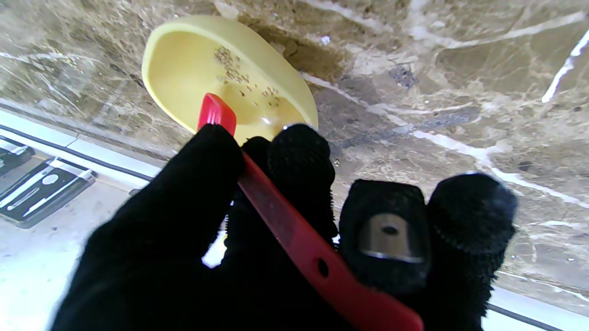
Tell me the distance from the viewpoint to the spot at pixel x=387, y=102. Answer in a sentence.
Relative to the camera, the spot at pixel x=387, y=102 sits at a depth of 5.8 in.
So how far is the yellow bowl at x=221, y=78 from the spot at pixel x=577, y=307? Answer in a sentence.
Going straight from the yellow bowl at x=221, y=78 to the spot at pixel x=577, y=307 covers 18.7 in.
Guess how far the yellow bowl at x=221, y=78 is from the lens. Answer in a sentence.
Along the camera's viewing axis, the yellow bowl at x=221, y=78 is 6.0 in out.
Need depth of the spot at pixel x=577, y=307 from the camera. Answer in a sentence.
The spot at pixel x=577, y=307 lies at roughly 11.8 in from the camera.
